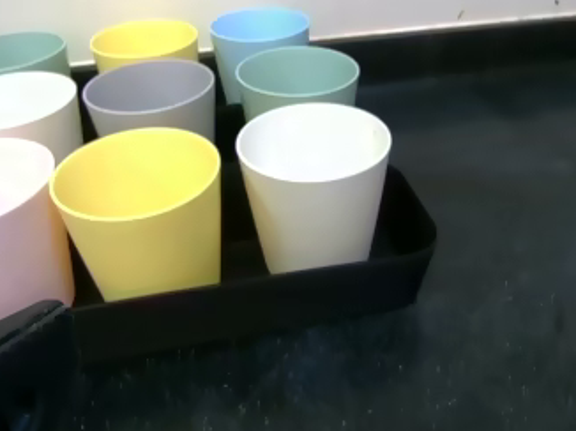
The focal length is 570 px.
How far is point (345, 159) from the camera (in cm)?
29.6
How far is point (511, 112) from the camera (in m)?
0.480
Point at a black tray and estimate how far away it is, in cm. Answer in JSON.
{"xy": [257, 302], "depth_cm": 26.6}
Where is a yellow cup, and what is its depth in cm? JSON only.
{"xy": [136, 184], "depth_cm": 28.6}
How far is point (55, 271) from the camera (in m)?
0.262
